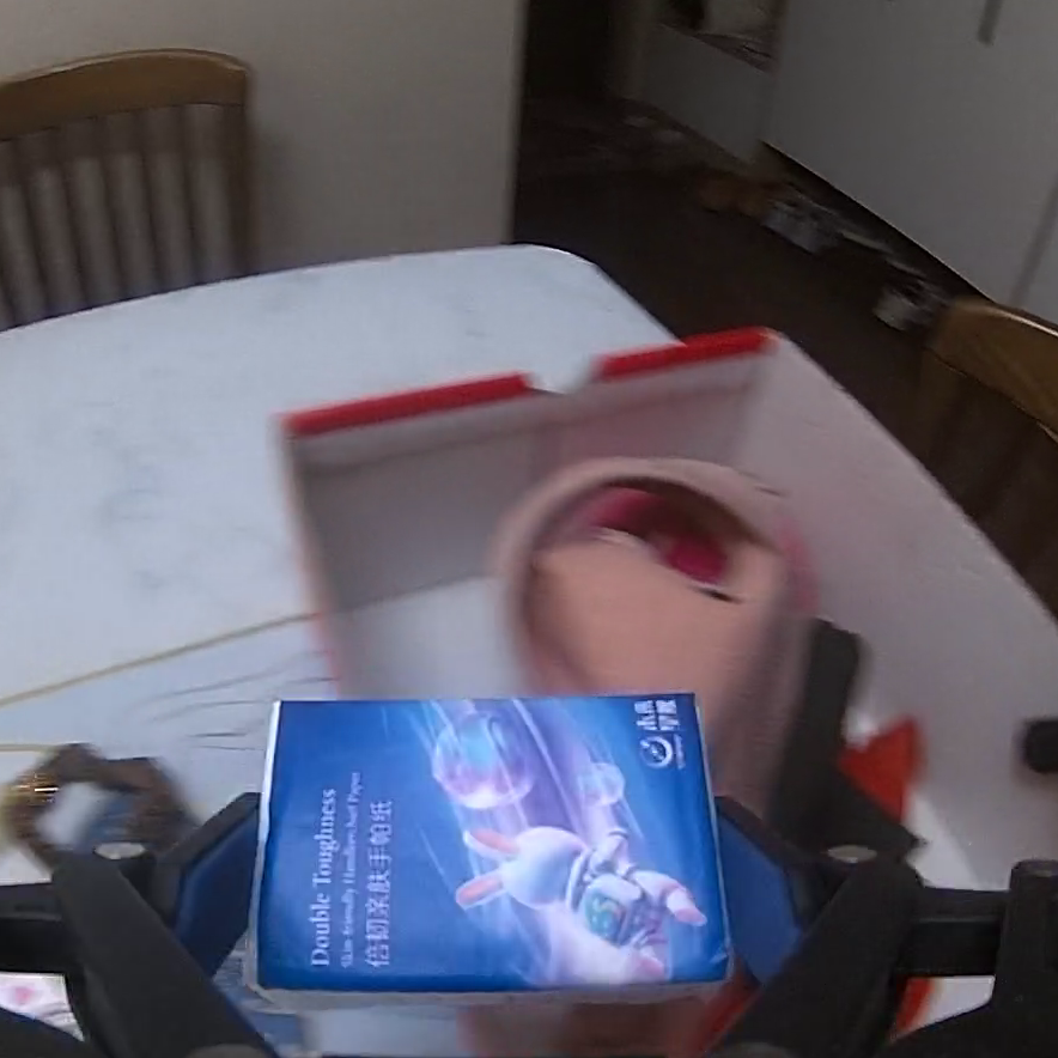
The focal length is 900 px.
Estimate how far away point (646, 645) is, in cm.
25.6
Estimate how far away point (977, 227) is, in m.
1.749
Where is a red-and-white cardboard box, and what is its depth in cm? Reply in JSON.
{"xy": [403, 486], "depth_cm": 33.3}
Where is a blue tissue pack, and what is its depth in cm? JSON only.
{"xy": [443, 847], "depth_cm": 12.9}
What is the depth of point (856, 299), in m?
2.091
